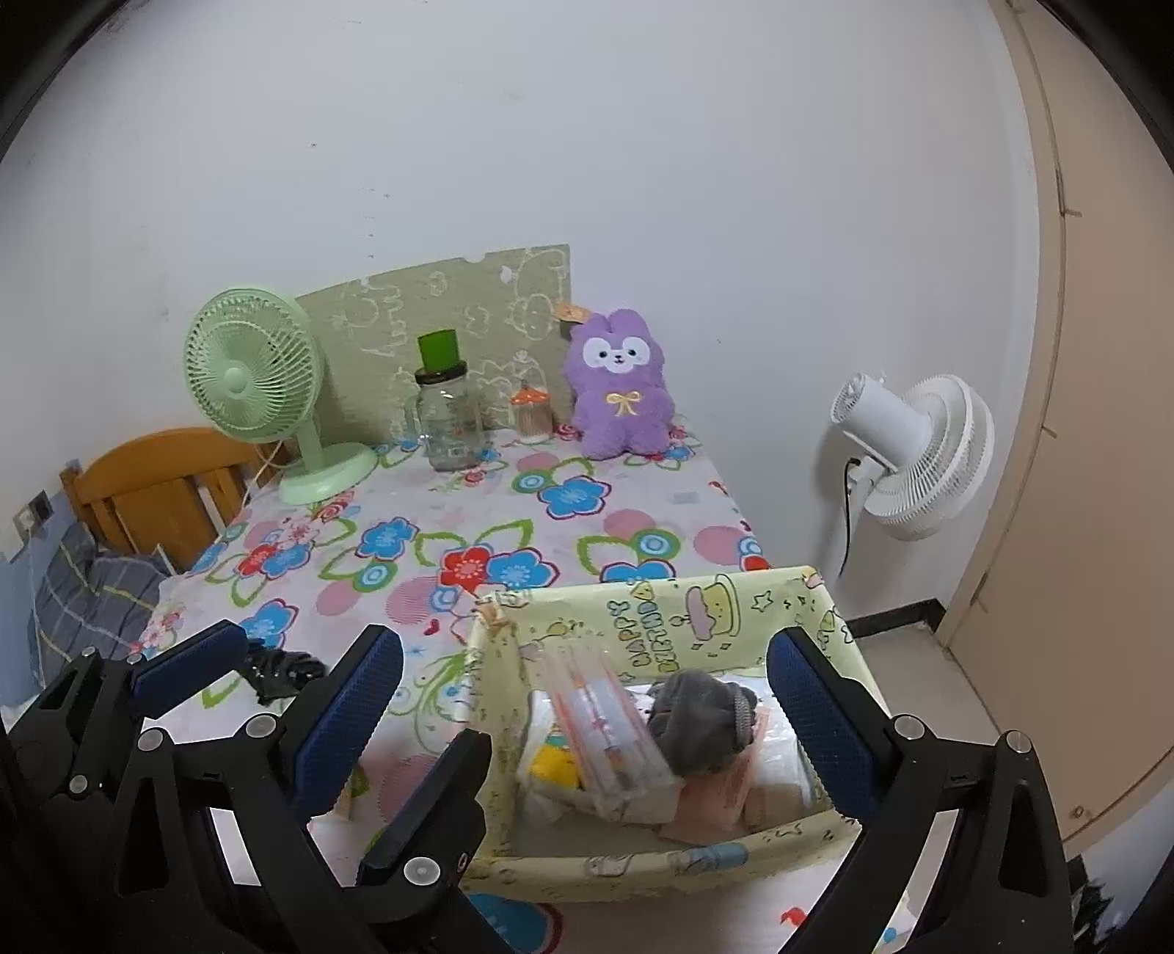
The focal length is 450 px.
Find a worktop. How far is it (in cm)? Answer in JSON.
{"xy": [469, 513], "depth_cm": 50.7}
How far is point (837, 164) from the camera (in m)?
0.497
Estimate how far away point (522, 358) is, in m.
0.670
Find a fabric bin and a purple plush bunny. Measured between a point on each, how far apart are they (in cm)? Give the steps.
Fabric bin: pixel (660, 610), depth: about 24.8 cm
Purple plush bunny: pixel (620, 381), depth: about 57.3 cm
Offset across the image: about 21.9 cm
Depth offset = 57.3 - 24.8 = 32.5 cm
Total distance = sqrt(offset across the image^2 + depth offset^2) = sqrt(21.9^2 + 32.5^2) = 39.2 cm
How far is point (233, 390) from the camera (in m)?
0.422
